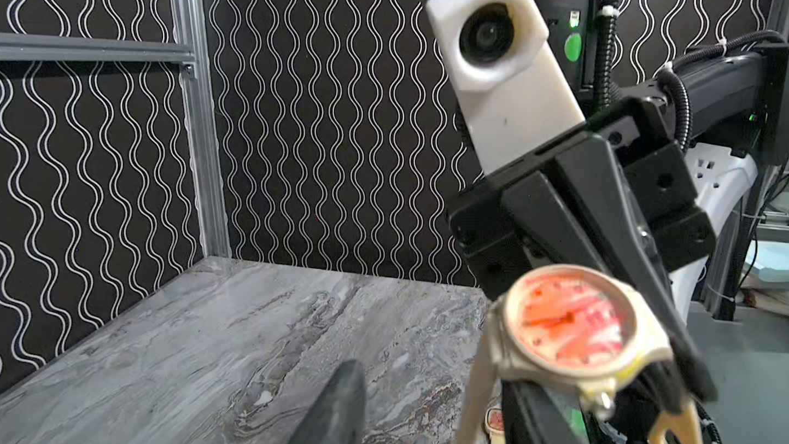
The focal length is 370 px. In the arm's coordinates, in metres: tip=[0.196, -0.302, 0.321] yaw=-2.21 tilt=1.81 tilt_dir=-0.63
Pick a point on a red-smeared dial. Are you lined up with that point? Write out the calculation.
Red-smeared dial: pixel (573, 322)
Going straight down, the gripper lands: below the image
Gap right in the image ~ 0.031 m
Gap up in the image ~ -0.007 m (measured in the arm's xy plane; from this camera angle, the point appears above the landing spot)
Image right, in the arm's axes = (cos(yaw), sin(yaw)) = (cos(-2.21), sin(-2.21)) = (-0.597, -0.803)
Image up, in the arm's axes = (-sin(yaw), cos(yaw)) = (0.803, -0.597)
Move = gap right * image right + gap up * image up = 0.031 * (-0.597, -0.803) + (-0.007) * (0.803, -0.597) = (-0.024, -0.021) m
Goal = tip + move = (0.196, -0.302) + (-0.024, -0.021) = (0.172, -0.323) m
Distance to move = sqrt((-0.024)**2 + (-0.021)**2) = 0.032 m
Lined up (within 0.02 m)? 0.032 >= 0.02, so no
